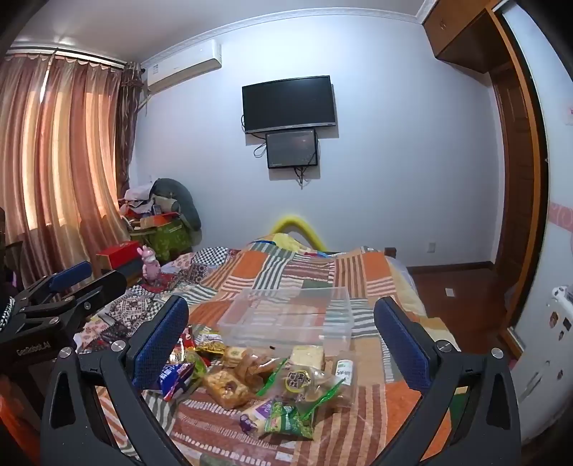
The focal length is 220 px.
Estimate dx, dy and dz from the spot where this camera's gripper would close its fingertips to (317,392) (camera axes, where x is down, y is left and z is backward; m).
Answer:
(0.163, -0.047, -0.104)

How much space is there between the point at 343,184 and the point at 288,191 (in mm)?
449

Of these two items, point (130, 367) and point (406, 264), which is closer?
point (130, 367)

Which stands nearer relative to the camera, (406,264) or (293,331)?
(293,331)

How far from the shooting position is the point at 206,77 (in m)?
1.57

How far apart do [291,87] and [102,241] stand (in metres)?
1.99

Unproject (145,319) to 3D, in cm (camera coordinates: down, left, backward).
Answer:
(33.9, 56.1, -75.9)

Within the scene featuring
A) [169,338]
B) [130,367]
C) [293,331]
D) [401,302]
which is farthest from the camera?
[401,302]

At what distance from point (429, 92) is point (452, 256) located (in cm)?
150.1

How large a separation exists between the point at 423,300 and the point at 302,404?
154.2 centimetres

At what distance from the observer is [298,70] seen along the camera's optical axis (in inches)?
56.53

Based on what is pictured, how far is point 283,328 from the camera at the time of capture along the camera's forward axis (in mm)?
365

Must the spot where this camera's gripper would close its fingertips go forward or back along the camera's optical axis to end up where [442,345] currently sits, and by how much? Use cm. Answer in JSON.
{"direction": "back", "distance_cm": 6.6}

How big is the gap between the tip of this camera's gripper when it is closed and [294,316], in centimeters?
41.9

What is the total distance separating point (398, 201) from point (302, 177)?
2.678 feet

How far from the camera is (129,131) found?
1706 millimetres

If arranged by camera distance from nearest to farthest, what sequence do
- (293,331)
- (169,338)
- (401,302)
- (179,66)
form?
(169,338), (293,331), (401,302), (179,66)

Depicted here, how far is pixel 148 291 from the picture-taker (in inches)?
38.76

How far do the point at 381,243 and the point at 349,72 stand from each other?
1.47 metres

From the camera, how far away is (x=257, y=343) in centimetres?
38.6

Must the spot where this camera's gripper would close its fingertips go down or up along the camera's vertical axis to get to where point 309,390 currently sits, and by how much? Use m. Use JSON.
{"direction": "down", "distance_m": 0.162}

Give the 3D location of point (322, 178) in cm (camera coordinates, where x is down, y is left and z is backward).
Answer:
(-46.8, -33.3, -167.7)

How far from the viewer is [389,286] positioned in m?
0.67

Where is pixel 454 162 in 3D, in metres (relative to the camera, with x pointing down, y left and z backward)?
(-0.651, -1.500, -1.380)

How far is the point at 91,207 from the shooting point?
1.32 metres

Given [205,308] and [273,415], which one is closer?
[273,415]

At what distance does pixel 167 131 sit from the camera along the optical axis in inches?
70.52
